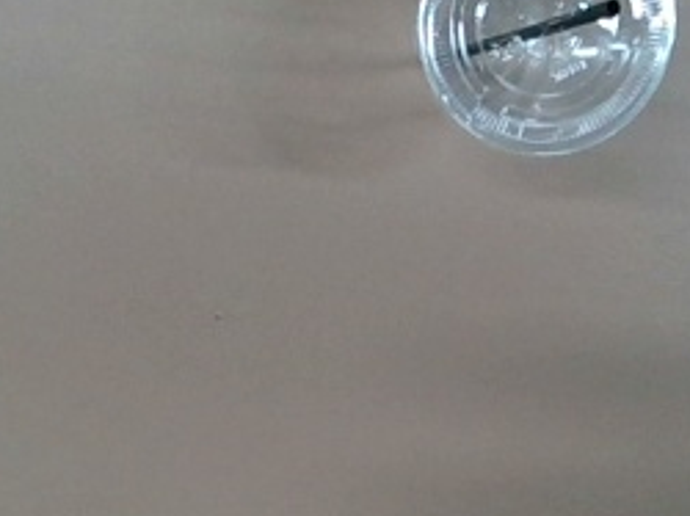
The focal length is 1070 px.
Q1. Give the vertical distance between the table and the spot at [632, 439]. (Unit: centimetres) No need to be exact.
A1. 0 cm

